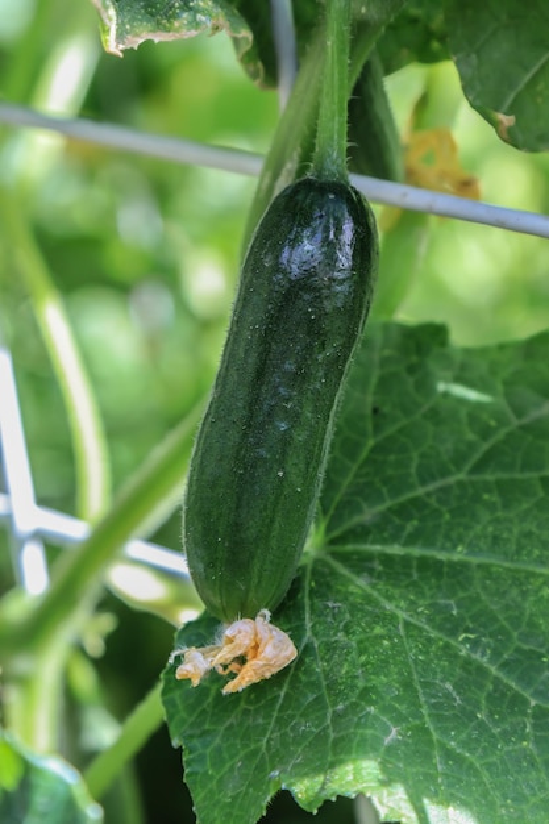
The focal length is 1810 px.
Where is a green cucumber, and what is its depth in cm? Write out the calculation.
Location: (278, 395)
Endpoints: (223, 616), (329, 182)
Size in the image = sqrt((329 - 223)^2 + (616 - 182)^2) = 447 px
True size: about 11.3 cm
Distance from the camera = focal length * true size / size in the image = 1810 * 11.3 / 447 = 45.8 cm
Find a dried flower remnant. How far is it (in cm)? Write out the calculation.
Location: (238, 649)
Endpoints: (175, 671), (291, 640)
Size in the image = sqrt((291 - 175)^2 + (671 - 640)^2) = 120 px
True size: about 3.1 cm
Distance from the camera = focal length * true size / size in the image = 1810 * 3.1 / 120 = 46.8 cm
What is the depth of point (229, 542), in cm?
46.3
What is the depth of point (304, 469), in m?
0.46
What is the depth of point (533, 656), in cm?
48.5
